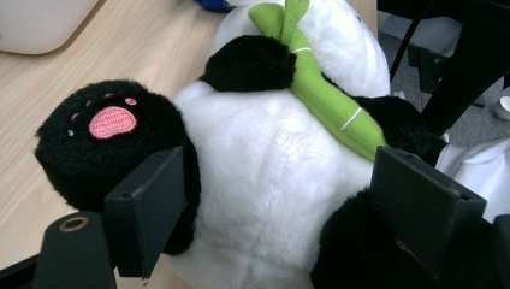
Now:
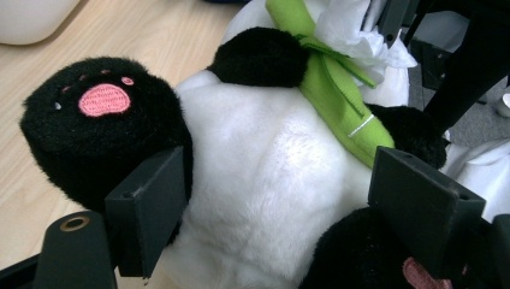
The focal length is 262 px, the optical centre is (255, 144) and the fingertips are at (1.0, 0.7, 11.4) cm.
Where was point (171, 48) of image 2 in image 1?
[177, 55]
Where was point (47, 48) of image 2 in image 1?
[59, 57]
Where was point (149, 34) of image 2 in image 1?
[155, 42]
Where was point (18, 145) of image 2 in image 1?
[26, 157]
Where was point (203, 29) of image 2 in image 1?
[207, 36]
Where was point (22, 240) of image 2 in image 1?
[38, 238]
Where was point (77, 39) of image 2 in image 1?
[87, 48]
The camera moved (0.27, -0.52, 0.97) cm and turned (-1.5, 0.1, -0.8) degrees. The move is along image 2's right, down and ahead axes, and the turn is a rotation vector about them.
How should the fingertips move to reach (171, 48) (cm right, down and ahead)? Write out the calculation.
In image 1: (177, 55)
Lens distortion: small
Without the rotation = (177, 55) rotated by (1.5, -0.1, 0.8) degrees = (177, 46)
Disparity in x = 177 - 171 = 6 px, too small to triangulate
Estimated depth ≈ 26.0 cm
Right of the camera = (x - centre x) * depth / focal length = (171 - 255) * 26.0 / 262 = -8.3 cm
Down from the camera = (y - centre y) * depth / focal length = (48 - 144) * 26.0 / 262 = -9.5 cm
From the fingertips = (right, down, depth) - fingertips = (-8.3, -9.5, 26.0) - (1.0, 0.7, 11.4) = (-9.3, -10.2, 14.6) cm
Between the fingers? no
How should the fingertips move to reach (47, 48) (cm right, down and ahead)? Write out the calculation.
In image 1: (59, 57)
Lens distortion: small
Without the rotation = (59, 57) rotated by (1.5, -0.1, 0.8) degrees = (58, 46)
Disparity in x = 58 - 47 = 11 px
Pixels from centre = 58 - 255 = -197 px
Depth = (focal length * move right - pixels from centre * move ahead) / disparity = (262 * 0.27 - (-197) * 0.97) / 11 = (70.74 - (-191.09)) / 11 = 261.83 / 11 = 23.8 cm
Right of the camera ≈ -19.1 cm
Down from the camera ≈ -8.8 cm
From the fingertips = (right, down, depth) - fingertips = (-19.1, -8.8, 23.8) - (1.0, 0.7, 11.4) = (-20.1, -9.5, 12.4) cm
Between the fingers? no
